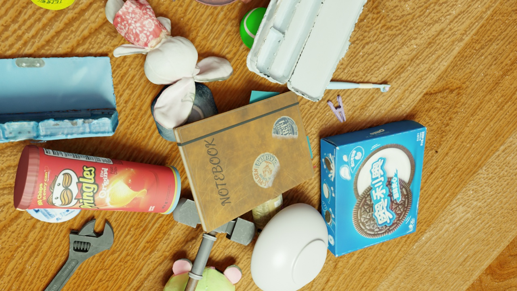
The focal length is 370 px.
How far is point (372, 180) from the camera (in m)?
0.693
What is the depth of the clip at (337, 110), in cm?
67.8
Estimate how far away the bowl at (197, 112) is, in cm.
59.3
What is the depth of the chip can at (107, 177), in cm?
55.0
